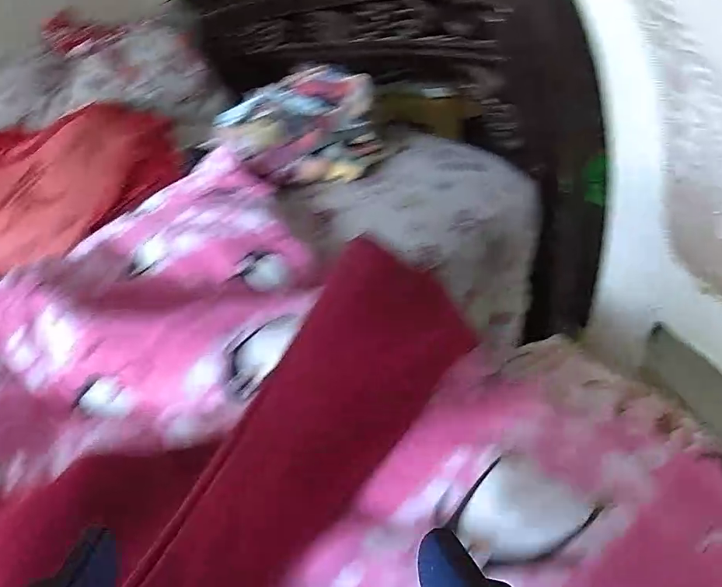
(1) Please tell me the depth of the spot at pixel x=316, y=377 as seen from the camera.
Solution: I'd say 21.6 cm.
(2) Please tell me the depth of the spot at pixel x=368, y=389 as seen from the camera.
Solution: I'd say 21.2 cm.
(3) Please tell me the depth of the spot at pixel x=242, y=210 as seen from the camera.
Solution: I'd say 41.8 cm.
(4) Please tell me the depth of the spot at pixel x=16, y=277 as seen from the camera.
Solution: I'd say 35.7 cm.
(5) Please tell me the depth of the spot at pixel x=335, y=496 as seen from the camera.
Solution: I'd say 17.5 cm.
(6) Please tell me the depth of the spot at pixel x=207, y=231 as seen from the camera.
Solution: I'd say 39.4 cm.
